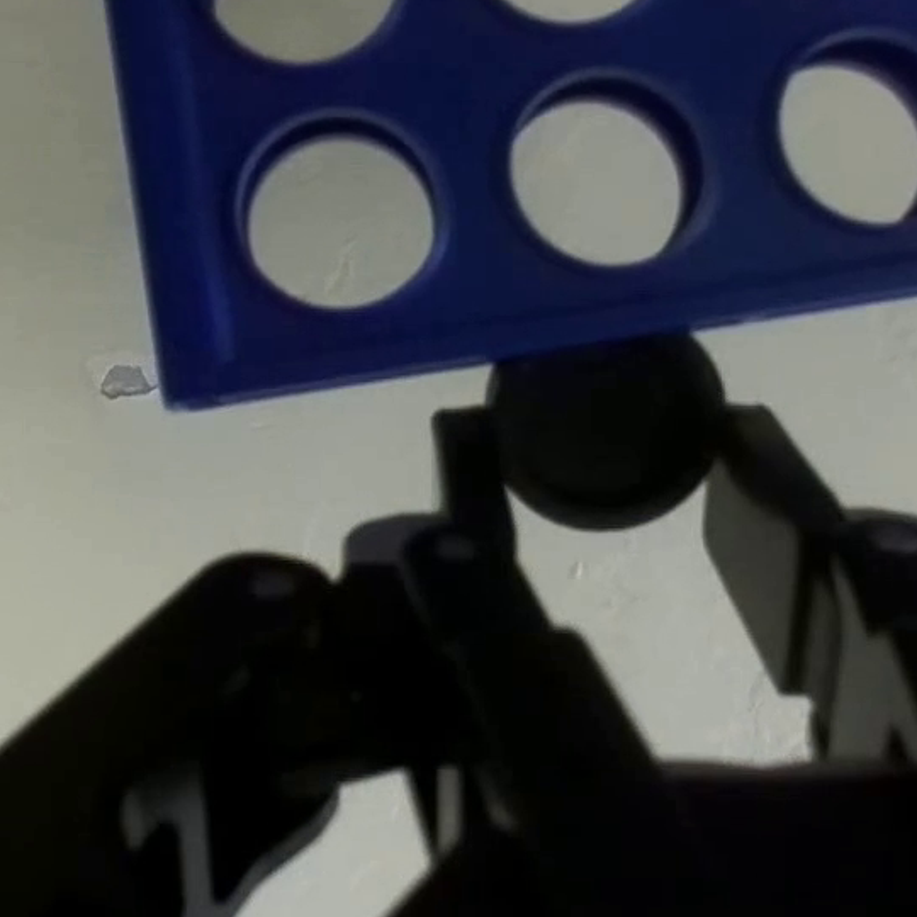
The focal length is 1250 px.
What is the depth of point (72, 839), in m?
0.087
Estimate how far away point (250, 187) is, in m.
0.156
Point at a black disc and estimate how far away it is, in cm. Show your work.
Location: (605, 440)
Opposite edges: (596, 343), (627, 526)
Size in the image = √((627 - 596)² + (526 - 343)²) = 186 px
True size ≈ 2.4 cm
Depth = focal length × true size / size in the image = 1250 × 2.4 / 186 = 16.1 cm
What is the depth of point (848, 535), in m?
0.128
